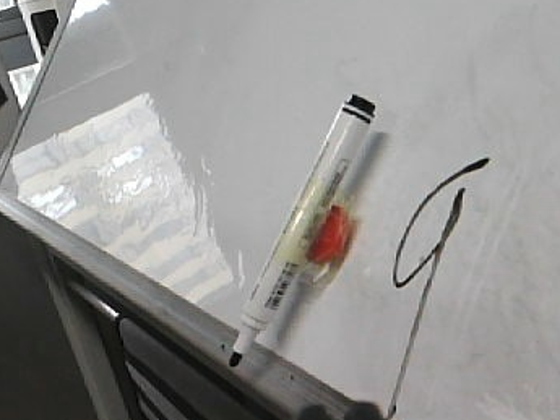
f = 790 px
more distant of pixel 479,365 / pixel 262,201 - pixel 262,201
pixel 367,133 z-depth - 15.1 inches
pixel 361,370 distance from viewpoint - 12.9 inches
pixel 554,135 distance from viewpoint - 11.4 inches
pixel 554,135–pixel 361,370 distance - 4.8 inches
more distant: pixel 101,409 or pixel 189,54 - pixel 101,409
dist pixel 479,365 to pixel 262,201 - 7.5 inches
